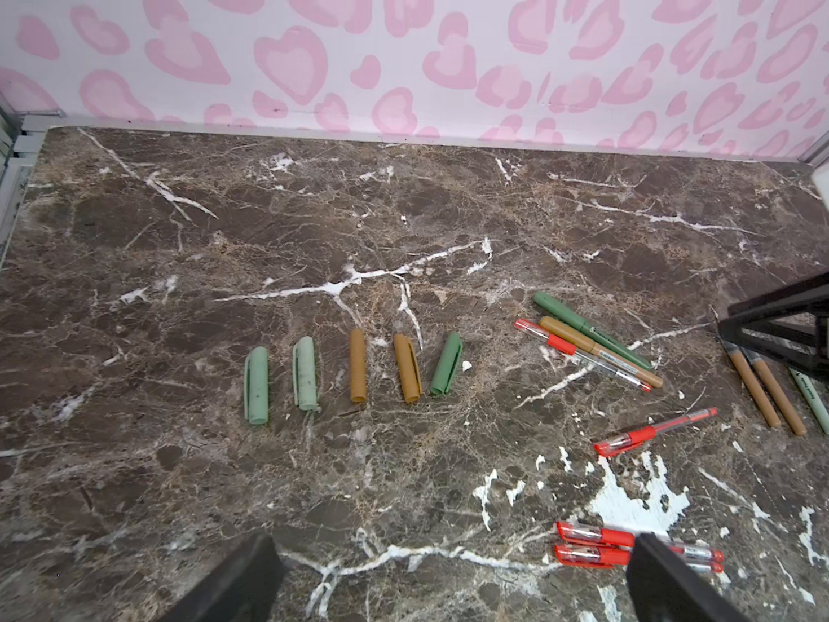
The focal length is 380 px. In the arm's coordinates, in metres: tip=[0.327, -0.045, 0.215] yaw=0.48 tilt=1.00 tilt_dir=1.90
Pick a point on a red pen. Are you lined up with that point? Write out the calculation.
Red pen: at (630, 440)
Spot straight below the gripper: (387, 562)
Offset right in the image ≈ 0.213 m
Offset up in the image ≈ 0.091 m
Image right, in the arm's axes = (cos(yaw), sin(yaw)) = (cos(0.48), sin(0.48)) = (0.887, 0.462)
Image up, in the arm's axes = (-sin(yaw), cos(yaw)) = (-0.462, 0.887)
Move = offset right × image right + offset up × image up = 0.213 × (0.887, 0.462) + 0.091 × (-0.462, 0.887) = (0.147, 0.179) m
New position = tip + move = (0.327, -0.045) + (0.147, 0.179) = (0.474, 0.134) m
Distance to move = √(0.147² + 0.179²) = 0.232 m
Lined up (within 0.02 m)? 0.232 ≥ 0.02, so no
